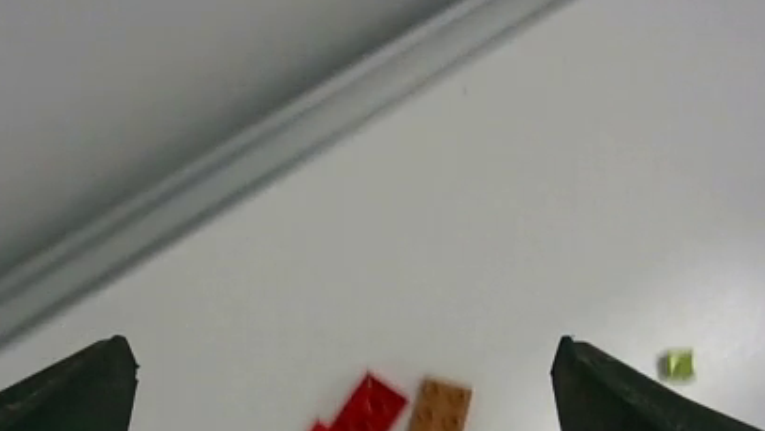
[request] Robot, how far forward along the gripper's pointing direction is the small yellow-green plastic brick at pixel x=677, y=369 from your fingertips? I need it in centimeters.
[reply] 16 cm
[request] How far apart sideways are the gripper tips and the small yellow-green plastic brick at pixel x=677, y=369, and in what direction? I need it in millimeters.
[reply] right by 197 mm
